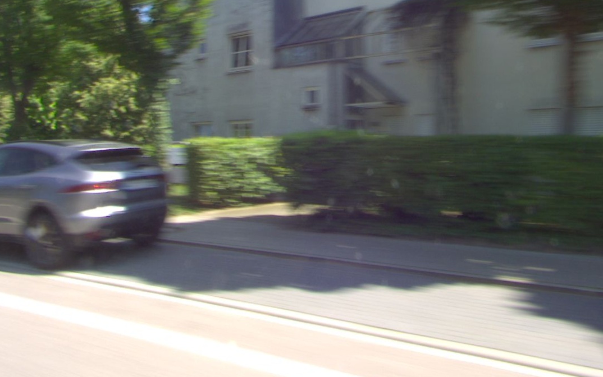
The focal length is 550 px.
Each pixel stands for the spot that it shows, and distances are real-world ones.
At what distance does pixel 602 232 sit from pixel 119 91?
2742 centimetres

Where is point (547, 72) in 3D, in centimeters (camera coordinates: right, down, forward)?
(603, -274, 1323)

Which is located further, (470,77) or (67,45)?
(67,45)

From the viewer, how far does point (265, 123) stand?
1742cm

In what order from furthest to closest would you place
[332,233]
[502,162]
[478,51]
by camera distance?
[478,51], [332,233], [502,162]

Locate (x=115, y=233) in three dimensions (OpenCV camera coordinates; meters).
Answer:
(-2.45, 0.57, 7.40)

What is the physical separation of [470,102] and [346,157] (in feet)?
22.5

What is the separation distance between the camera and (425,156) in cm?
826

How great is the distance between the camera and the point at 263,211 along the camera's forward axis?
40.0ft

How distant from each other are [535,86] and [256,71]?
27.6 feet

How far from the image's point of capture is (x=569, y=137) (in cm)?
742

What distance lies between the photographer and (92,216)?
7.02 metres

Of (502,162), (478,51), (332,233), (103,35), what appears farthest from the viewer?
(478,51)

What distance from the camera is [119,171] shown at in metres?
7.28

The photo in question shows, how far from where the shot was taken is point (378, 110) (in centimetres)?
1645

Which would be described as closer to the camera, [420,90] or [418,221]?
[418,221]

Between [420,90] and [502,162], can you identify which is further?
[420,90]

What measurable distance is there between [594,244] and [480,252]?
145cm

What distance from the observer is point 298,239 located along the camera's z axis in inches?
343

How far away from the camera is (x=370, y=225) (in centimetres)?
917

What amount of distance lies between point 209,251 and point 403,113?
9330 mm

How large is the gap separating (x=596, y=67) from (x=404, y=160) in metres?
7.07

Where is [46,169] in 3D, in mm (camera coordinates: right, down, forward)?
(-3360, -243, 7355)
